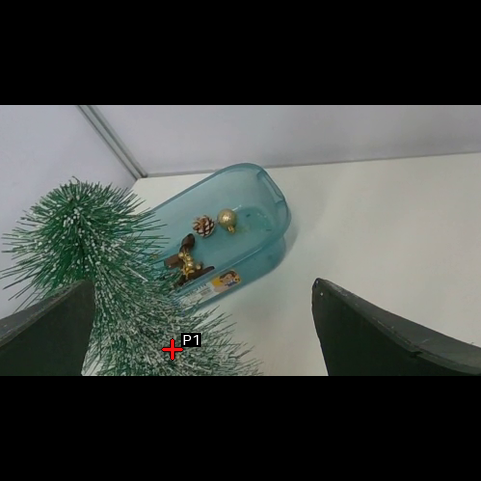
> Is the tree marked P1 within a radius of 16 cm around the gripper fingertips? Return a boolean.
true
